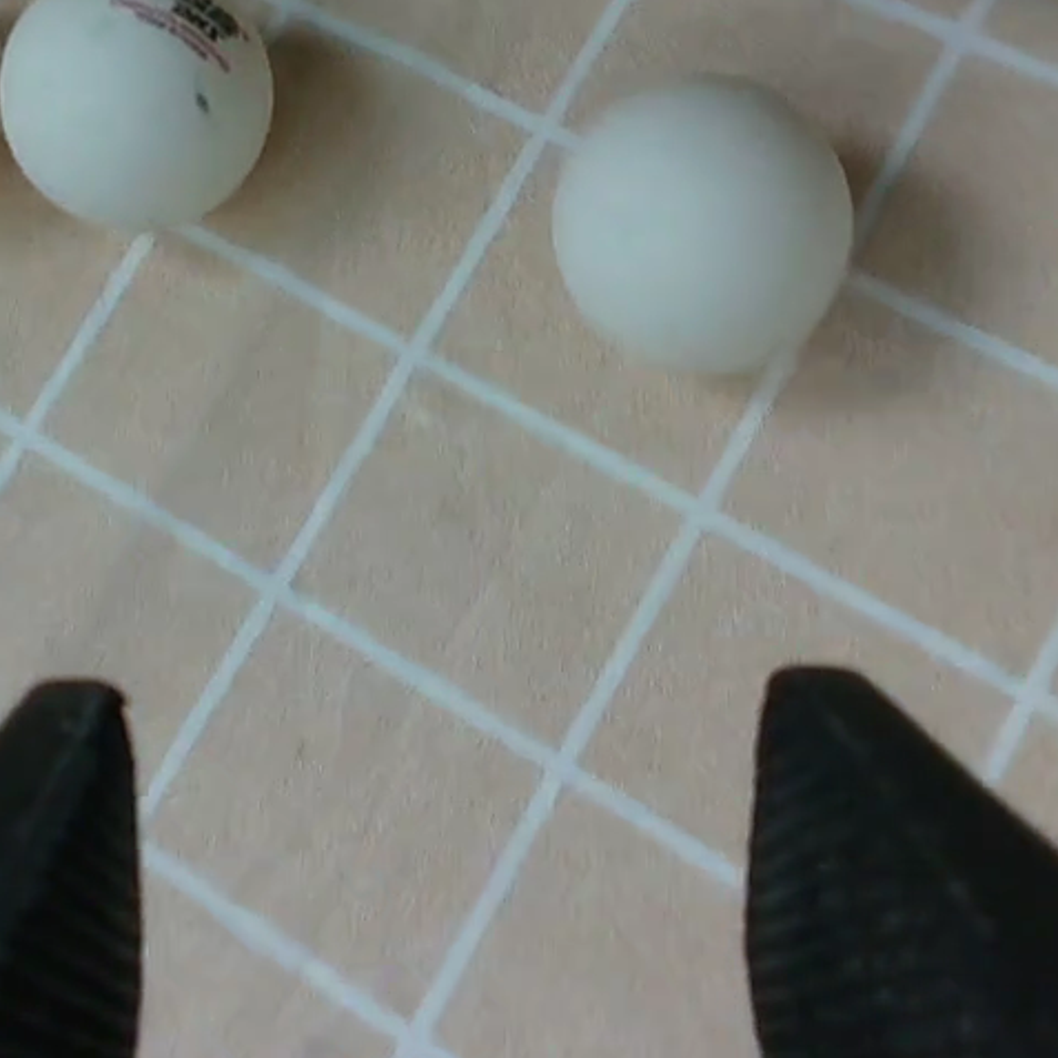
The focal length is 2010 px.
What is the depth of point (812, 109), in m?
0.297
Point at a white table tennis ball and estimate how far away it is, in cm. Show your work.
Position in the image: (706, 182)
Endpoints: (593, 123), (809, 329)
Span in the image = sqrt((809 - 593)**2 + (329 - 123)**2) = 298 px
Physical span ~ 4.0 cm
Depth = focal length * physical span / span in the image = 2010 * 4.0 / 298 = 27.0 cm
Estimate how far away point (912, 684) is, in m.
0.269
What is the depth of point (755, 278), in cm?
25.8
